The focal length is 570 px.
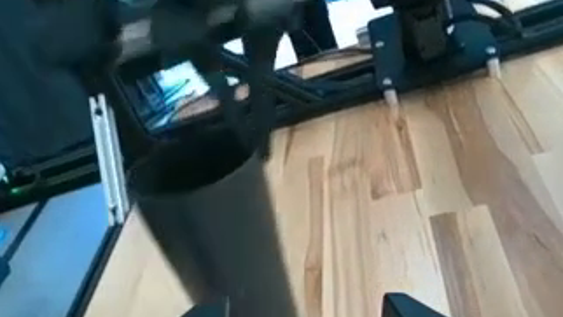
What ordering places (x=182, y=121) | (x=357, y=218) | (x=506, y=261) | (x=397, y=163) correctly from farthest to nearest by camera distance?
(x=182, y=121)
(x=397, y=163)
(x=357, y=218)
(x=506, y=261)

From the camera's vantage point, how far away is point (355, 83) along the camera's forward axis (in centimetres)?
64.6

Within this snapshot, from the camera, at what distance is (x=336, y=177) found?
547 millimetres

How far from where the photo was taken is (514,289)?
366 millimetres

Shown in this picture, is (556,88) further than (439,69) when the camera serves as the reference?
No

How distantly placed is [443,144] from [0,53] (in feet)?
9.18

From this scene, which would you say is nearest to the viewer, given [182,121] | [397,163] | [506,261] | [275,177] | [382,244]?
[506,261]

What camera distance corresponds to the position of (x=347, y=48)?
785 mm

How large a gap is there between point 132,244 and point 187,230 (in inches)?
12.65

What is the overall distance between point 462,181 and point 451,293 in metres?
0.13

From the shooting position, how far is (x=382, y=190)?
1.661 ft

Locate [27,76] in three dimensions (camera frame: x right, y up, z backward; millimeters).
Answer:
(-1294, 414, -2876)

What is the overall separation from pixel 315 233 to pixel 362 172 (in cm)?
8.7

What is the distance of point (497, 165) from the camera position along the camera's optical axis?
1.576ft

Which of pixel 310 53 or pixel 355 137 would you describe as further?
pixel 310 53

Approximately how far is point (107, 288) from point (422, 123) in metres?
0.35

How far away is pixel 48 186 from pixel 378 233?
487mm

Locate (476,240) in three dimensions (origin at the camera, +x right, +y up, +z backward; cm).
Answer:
(14.2, -6.1, -41.5)

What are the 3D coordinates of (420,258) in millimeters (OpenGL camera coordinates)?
(103, -75, -420)

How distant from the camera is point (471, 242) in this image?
415 millimetres

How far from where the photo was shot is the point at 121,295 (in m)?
0.51

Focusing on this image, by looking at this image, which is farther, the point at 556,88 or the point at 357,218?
the point at 556,88

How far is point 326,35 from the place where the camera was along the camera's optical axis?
95.1 cm
